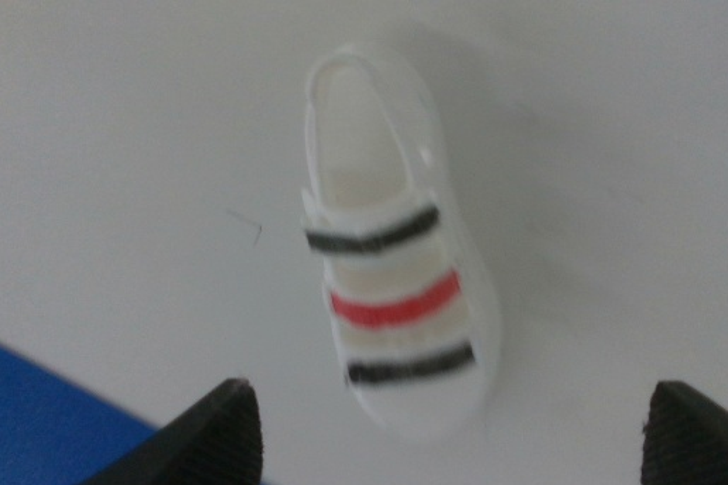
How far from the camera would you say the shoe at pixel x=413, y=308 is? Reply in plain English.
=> From the lens, the shoe at pixel x=413, y=308 is about 205 mm away.
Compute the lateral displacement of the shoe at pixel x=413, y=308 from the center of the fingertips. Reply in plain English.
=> In the left-right direction, the shoe at pixel x=413, y=308 is displaced from the claw by 9 mm to the left.
